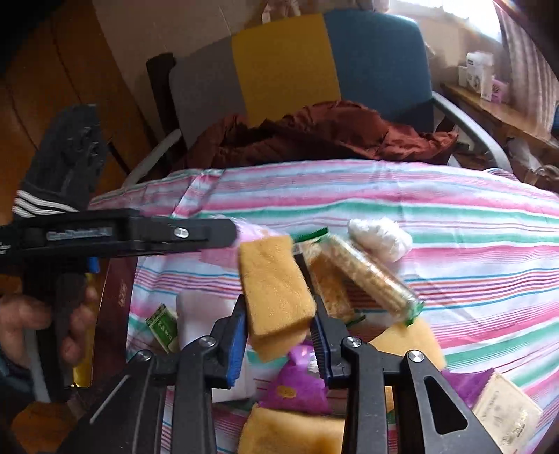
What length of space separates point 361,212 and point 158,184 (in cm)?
45.6

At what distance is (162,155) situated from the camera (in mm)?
802

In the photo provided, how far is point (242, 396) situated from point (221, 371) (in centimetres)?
9.9

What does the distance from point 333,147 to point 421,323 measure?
1.094 feet

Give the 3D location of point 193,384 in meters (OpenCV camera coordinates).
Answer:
(-0.026, 0.043, 0.052)

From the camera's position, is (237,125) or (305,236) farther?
(237,125)

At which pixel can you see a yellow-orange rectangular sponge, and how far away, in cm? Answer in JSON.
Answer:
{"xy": [274, 290], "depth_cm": 10.6}

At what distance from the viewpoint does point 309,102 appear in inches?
26.39

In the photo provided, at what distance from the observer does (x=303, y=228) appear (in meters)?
0.249

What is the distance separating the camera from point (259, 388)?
15.4 cm

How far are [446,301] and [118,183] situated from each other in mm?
1472

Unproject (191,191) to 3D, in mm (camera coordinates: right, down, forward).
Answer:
(-160, -99, 370)

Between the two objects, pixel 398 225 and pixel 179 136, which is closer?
pixel 398 225

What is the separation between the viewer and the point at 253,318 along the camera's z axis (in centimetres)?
9.7

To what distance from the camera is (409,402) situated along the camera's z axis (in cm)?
4.7

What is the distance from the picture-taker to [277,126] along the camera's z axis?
423 millimetres

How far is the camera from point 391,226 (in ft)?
0.621

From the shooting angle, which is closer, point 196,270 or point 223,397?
point 223,397
